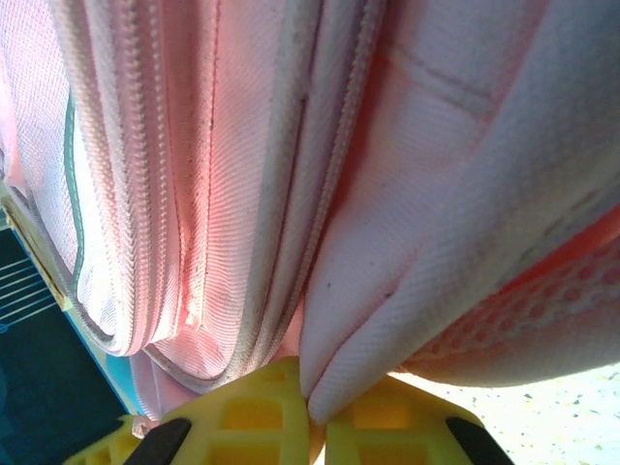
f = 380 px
### Could you tell me how far apart the surface at <247, 375> and the surface at <563, 293> really are? Answer in a sentence.
The surface at <247, 375> and the surface at <563, 293> are 6.2 cm apart.

### Could you tell me how far apart the surface at <330, 427> and the surface at <270, 191> really are? Answer in a sentence.
The surface at <330, 427> and the surface at <270, 191> are 4.3 cm apart.

### Could you tell me how far apart the surface at <116, 157> and the surface at <175, 253> really are? Answer in a sentence.
The surface at <116, 157> and the surface at <175, 253> are 3.1 cm apart.

